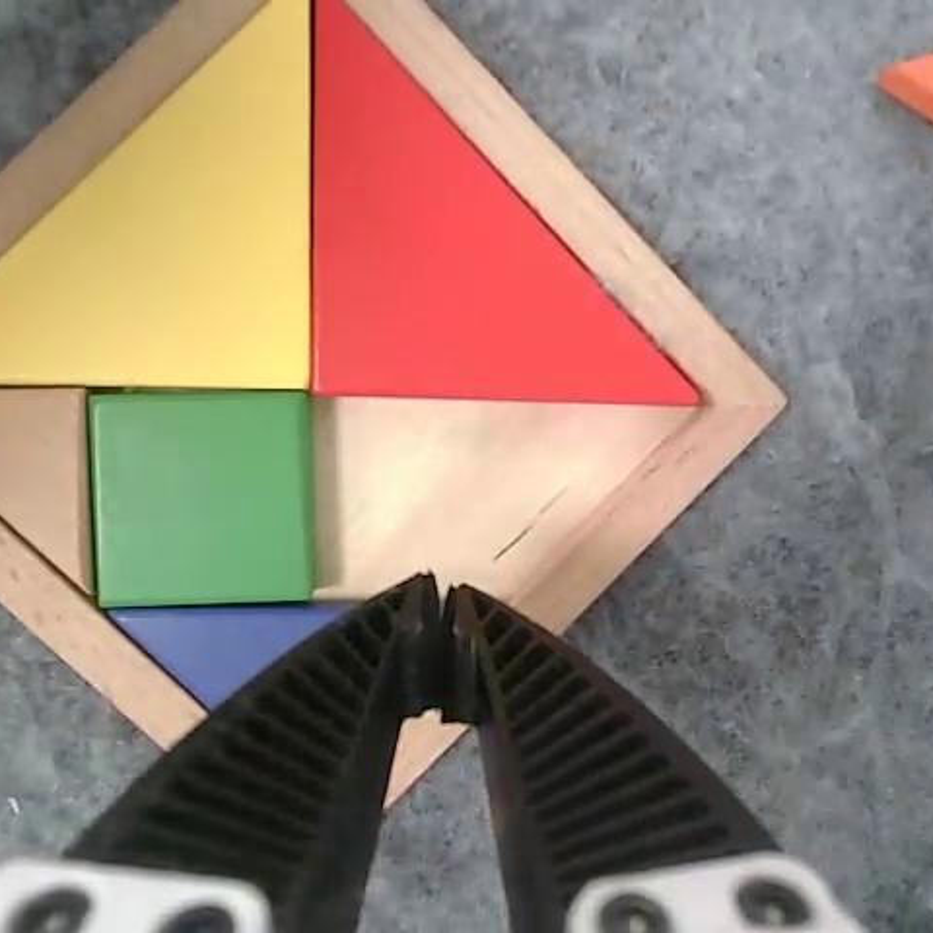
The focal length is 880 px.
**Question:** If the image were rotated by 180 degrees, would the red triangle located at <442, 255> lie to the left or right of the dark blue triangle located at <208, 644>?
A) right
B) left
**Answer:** B)

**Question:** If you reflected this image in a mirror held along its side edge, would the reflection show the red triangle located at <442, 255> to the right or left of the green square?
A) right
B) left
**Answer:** B)

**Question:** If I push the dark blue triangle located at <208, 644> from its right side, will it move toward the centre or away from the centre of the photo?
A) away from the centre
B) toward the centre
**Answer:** A)

